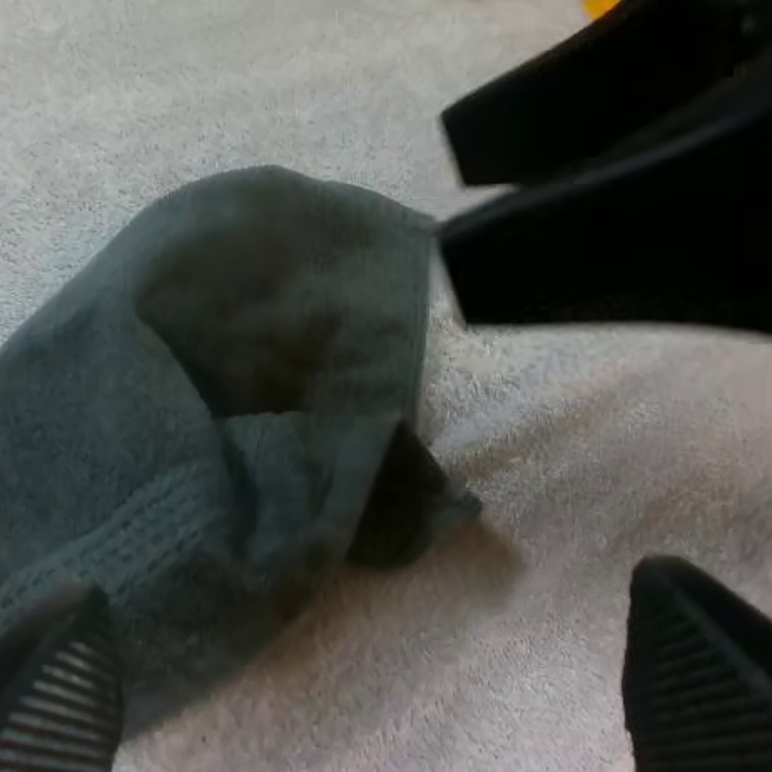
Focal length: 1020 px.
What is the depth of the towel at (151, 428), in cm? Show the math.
True size: about 16.7 cm
Opposite edges: (63, 289), (279, 630)
Apparent size = sqrt((279 - 63)^2 + (630 - 289)^2) = 404 px
Depth = focal length * true size / apparent size = 1020 * 16.7 / 404 = 42.2 cm
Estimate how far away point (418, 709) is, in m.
0.38
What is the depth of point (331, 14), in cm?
61.6
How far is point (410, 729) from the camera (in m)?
0.38
